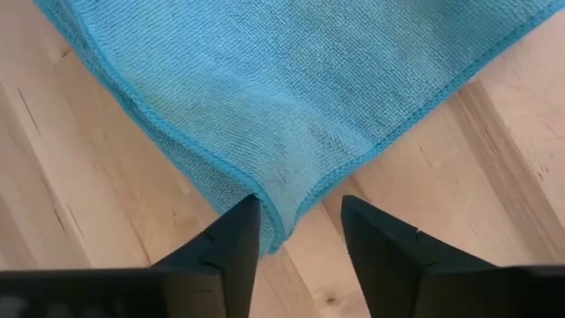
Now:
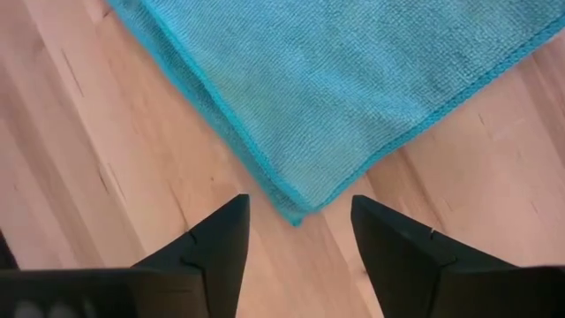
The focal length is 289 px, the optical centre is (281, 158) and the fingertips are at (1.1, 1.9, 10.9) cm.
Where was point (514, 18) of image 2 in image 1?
[437, 62]
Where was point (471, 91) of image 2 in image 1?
[408, 125]
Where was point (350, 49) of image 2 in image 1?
[299, 87]
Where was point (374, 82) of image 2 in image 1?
[323, 117]
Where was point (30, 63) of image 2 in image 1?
out of view
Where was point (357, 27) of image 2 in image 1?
[304, 68]
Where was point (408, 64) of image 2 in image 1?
[352, 100]
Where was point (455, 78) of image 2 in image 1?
[394, 113]
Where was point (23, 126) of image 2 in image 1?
out of view
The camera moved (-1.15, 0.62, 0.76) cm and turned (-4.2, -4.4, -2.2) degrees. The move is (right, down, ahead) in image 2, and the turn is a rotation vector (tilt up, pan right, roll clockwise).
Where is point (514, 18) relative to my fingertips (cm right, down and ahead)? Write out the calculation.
Same point in image 1: (437, 62)
Lens distortion: small
Without the rotation = (437, 62) rotated by (4.2, 4.4, 2.2) degrees = (476, 40)
Parallax in x = 476 − 514 = -38 px
Pixels from centre = 476 − 281 = 195 px
Depth = (focal length × move right − pixels from centre × move ahead) ÷ parallax = (289 × (-1.15) − 195 × 0.76) ÷ (-38) = (-332.35 − 148.2) ÷ (-38) = -480.55 ÷ (-38) = 12.6 cm
Right of the camera ≈ 10.3 cm
Down from the camera ≈ -6.2 cm
From the fingertips = (right, down, depth) − fingertips = (10.3, -6.2, 12.6) − (1.1, 1.9, 10.9) = (9.2, -8.1, 1.7) cm
Between the fingers? no
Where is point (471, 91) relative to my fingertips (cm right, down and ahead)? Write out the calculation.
Same point in image 1: (408, 125)
Lens distortion: small, but the shift is too small to rely on once the turn is undone
Depth by eye ≈ 13.0 cm
Right of the camera ≈ 8.7 cm
Down from the camera ≈ -3.0 cm
From the fingertips = (right, down, depth) − fingertips = (8.7, -3.0, 13.0) − (1.1, 1.9, 10.9) = (7.6, -4.9, 2.1) cm
Between the fingers? no
